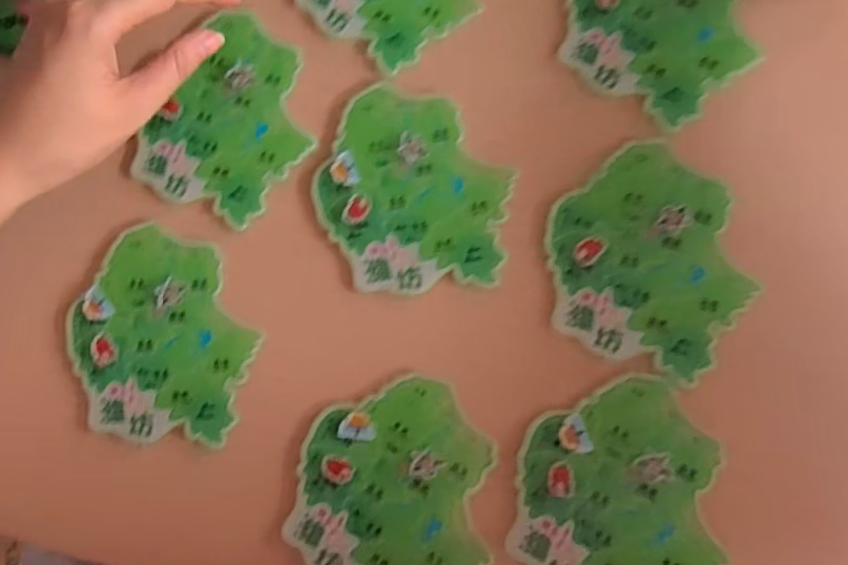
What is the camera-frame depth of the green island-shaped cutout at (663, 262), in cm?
31.5
